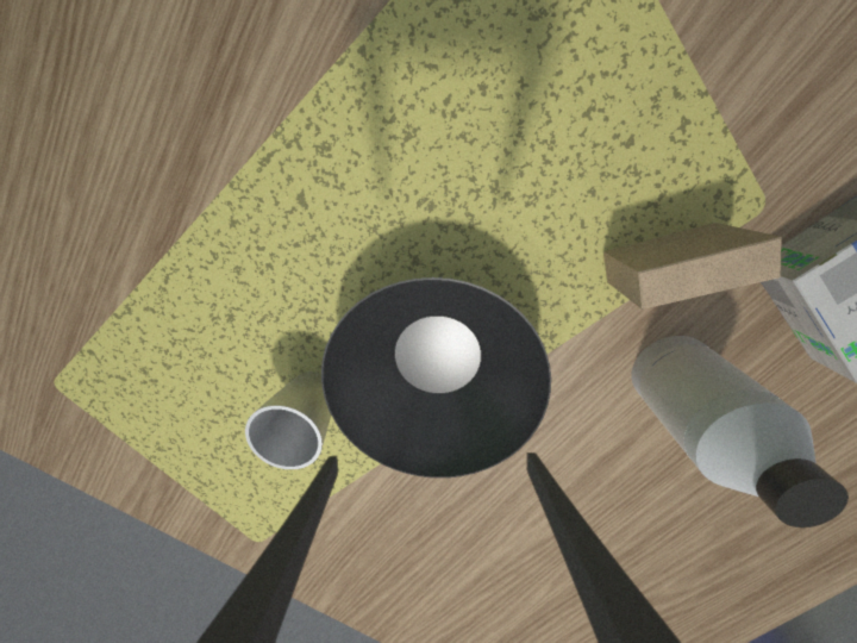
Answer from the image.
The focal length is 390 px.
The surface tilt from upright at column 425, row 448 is 40 degrees.
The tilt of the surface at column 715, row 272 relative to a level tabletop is 0 degrees.
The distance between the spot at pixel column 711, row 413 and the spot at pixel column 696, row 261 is 85mm.
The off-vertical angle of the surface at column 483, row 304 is 40 degrees.
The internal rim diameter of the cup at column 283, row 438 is 49mm.
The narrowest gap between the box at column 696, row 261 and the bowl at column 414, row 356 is 58mm.
